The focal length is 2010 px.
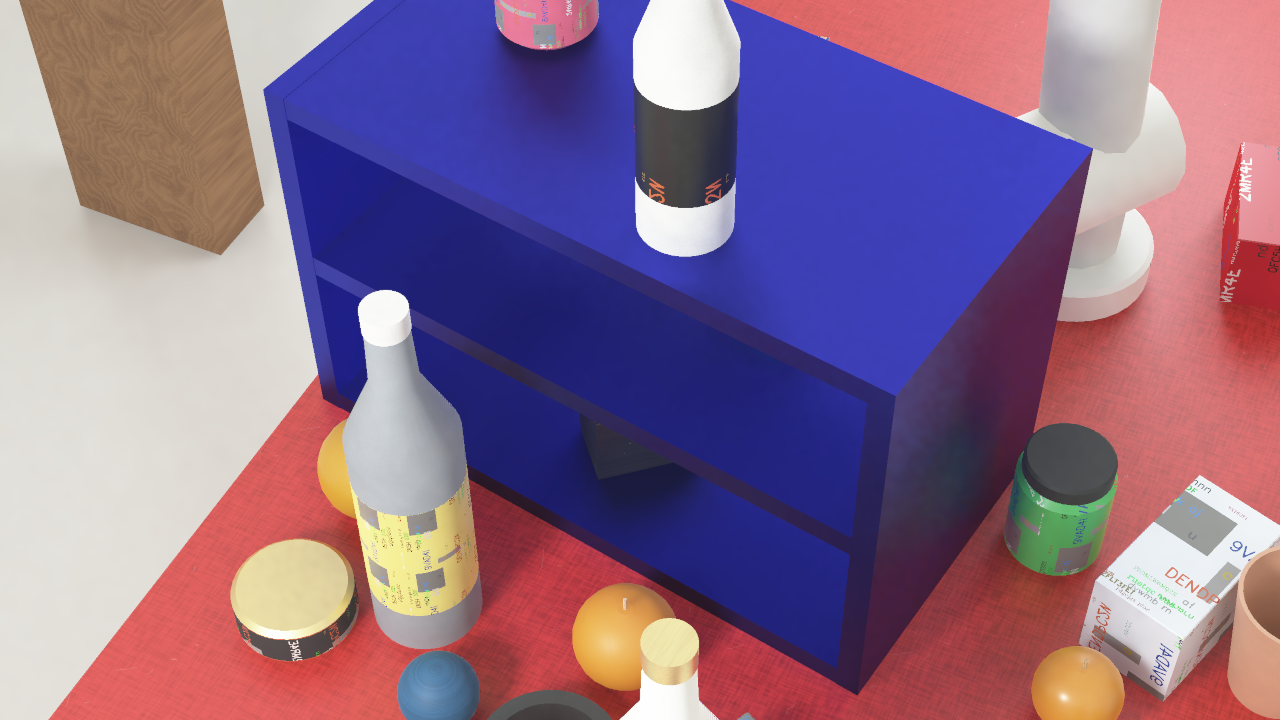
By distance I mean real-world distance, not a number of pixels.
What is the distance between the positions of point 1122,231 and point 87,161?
145.6 centimetres

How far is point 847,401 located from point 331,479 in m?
0.37

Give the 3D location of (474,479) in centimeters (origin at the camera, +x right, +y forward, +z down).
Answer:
(-12.2, 147.9, 8.8)

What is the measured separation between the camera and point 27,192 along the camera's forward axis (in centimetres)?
265.8

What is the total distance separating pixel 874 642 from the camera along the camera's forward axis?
1.33 meters

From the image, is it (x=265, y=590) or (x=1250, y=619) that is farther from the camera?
(x=265, y=590)

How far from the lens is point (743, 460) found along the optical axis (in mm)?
1284

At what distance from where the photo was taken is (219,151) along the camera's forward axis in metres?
2.48

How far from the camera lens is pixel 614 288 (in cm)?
138.7

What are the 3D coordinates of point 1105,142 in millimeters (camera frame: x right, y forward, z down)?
(343, 1480, -160)

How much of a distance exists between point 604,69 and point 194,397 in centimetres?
123.0

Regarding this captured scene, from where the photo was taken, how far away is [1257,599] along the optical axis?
1.34 meters

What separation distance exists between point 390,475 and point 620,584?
0.19 metres

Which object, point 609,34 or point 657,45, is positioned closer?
point 657,45

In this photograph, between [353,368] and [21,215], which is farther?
[21,215]

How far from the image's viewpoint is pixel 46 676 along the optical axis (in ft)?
7.05

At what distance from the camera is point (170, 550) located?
2.26m
